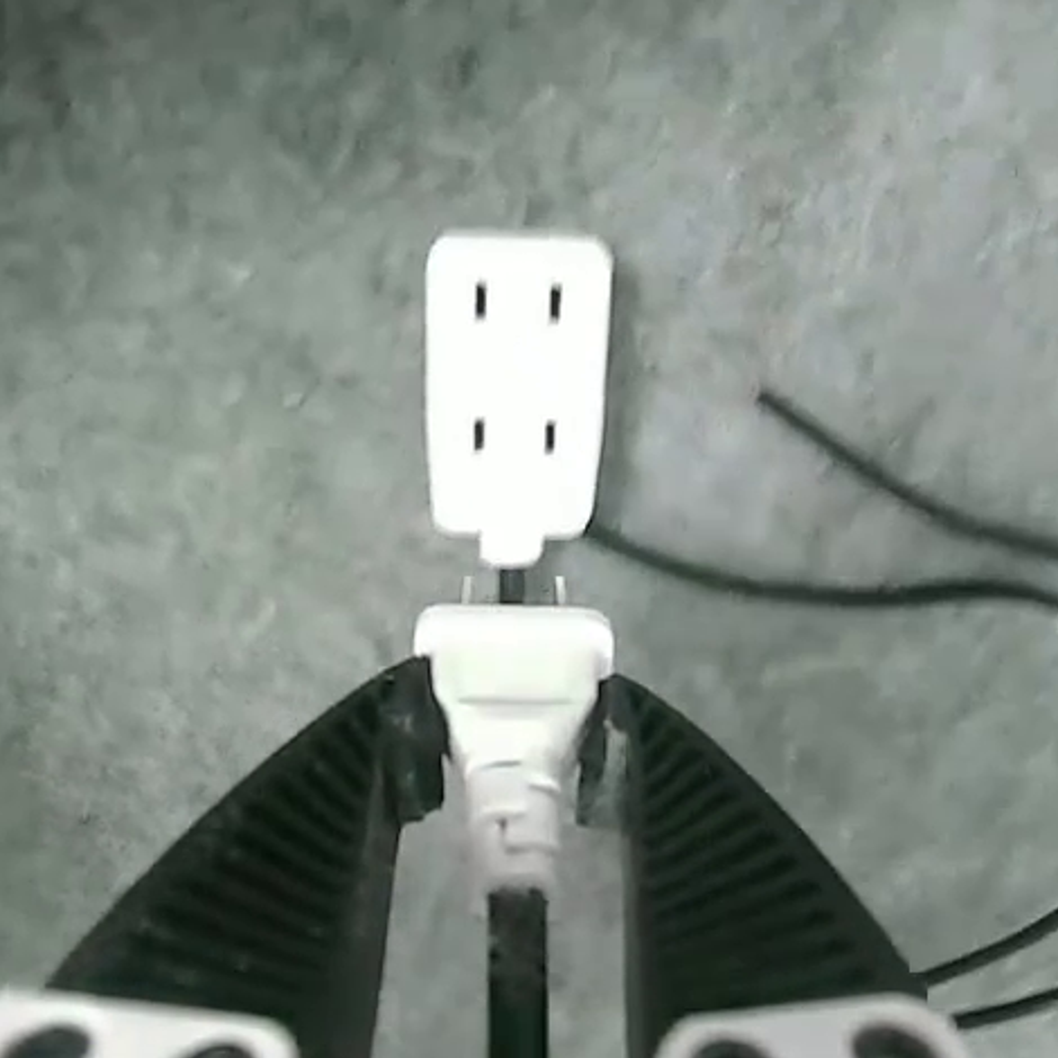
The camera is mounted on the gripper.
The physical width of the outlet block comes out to 0.029 metres.
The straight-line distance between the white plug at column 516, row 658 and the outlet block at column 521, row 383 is 0.055 metres.
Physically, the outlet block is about 0.056 metres in length.
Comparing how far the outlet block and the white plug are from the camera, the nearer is the white plug.
